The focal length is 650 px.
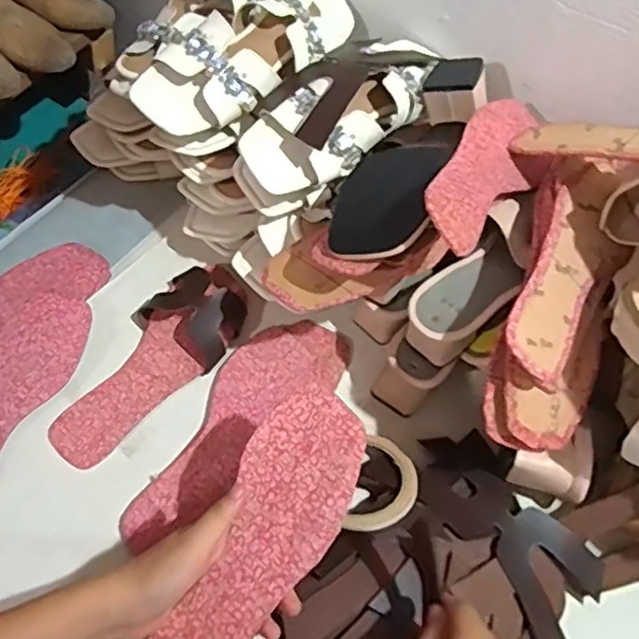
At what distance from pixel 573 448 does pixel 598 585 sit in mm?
111

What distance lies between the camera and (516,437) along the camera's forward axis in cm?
52.8

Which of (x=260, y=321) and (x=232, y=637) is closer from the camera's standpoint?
(x=232, y=637)

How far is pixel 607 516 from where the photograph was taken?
60.6 cm

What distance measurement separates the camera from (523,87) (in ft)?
2.198

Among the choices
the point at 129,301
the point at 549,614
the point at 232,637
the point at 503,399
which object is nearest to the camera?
the point at 232,637

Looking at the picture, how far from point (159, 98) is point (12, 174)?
0.423 meters

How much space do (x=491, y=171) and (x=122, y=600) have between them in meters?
0.429

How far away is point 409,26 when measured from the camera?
66.8 cm

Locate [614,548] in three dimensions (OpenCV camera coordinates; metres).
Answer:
(0.240, 0.186, 0.622)

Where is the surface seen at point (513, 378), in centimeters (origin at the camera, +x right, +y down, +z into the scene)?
(14.3, 4.1, 53.4)

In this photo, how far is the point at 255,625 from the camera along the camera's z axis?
0.476 m

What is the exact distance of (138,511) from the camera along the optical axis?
1.838 feet

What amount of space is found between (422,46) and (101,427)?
503 millimetres

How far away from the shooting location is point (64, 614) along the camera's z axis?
0.402 meters

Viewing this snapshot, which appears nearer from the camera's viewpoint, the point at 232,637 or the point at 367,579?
the point at 232,637

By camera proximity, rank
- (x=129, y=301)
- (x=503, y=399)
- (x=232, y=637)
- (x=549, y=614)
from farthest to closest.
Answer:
(x=129, y=301)
(x=549, y=614)
(x=503, y=399)
(x=232, y=637)

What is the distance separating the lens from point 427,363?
2.058 ft

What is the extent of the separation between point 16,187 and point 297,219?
0.481 metres

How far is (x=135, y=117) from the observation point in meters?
0.652

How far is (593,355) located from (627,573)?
0.190m

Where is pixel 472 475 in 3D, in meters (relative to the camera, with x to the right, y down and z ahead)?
(0.128, 0.132, 0.621)

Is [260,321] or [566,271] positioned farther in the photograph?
[260,321]
